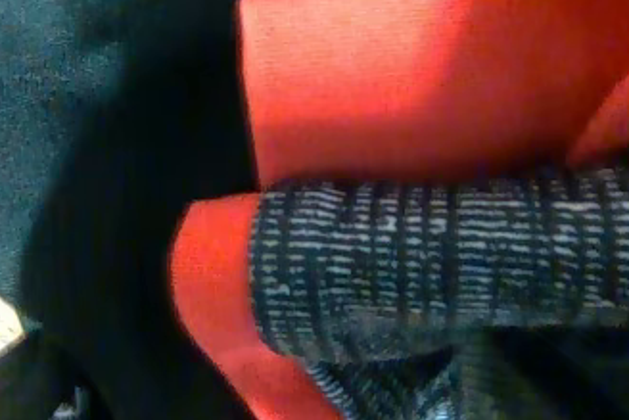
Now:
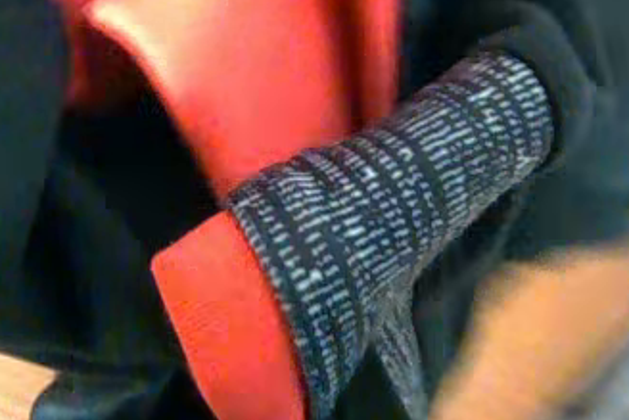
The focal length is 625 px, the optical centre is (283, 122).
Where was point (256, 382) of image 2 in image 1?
moved
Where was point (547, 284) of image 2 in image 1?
out of view
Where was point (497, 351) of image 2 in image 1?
out of view
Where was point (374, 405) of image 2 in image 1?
on the gripper
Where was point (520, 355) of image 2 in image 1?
out of view
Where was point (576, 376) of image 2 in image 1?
out of view
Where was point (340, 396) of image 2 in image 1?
on the gripper
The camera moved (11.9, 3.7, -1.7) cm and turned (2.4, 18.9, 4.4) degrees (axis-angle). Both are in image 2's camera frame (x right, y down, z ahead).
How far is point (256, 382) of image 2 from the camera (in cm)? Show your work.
Match in image 1: it moved, so can't triangulate
Depth by eye ≈ 6.9 cm
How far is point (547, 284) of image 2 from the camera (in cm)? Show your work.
Match in image 1: out of view, so can't triangulate
Depth by eye ≈ 29.6 cm
